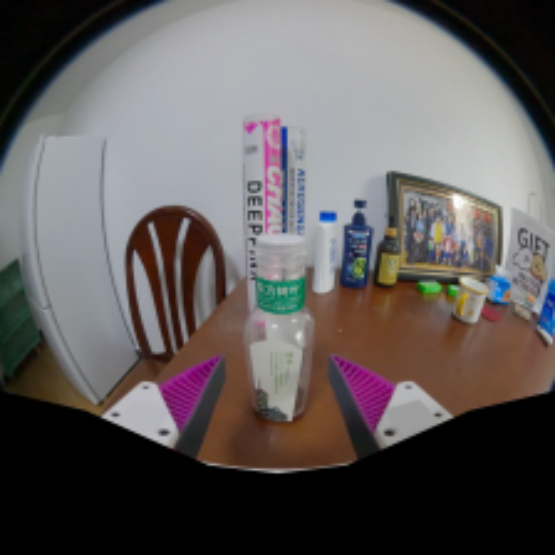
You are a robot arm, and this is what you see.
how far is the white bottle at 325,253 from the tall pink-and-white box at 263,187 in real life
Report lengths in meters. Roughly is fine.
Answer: 0.25 m
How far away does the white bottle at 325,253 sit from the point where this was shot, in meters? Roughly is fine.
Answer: That's 0.51 m.
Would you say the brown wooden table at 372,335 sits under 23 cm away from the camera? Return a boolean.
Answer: False
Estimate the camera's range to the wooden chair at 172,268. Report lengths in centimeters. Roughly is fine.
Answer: Depth: 66 cm.
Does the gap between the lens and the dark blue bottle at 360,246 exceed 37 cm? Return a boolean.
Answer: True
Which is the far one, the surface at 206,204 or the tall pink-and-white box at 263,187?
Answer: the surface at 206,204
